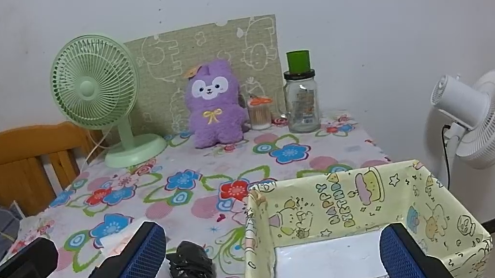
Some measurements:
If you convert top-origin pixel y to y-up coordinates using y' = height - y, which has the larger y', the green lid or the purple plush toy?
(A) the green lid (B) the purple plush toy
(A)
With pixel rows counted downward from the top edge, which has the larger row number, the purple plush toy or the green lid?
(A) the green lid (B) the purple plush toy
(B)
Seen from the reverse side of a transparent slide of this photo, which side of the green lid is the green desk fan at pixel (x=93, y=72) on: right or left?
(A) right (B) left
(A)
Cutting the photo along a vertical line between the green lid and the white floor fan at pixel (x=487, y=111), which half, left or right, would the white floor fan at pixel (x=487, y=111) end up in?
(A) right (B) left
(A)
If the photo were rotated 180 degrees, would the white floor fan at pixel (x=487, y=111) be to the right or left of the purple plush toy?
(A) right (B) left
(B)
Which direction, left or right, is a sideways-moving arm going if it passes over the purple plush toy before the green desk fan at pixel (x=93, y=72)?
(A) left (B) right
(A)
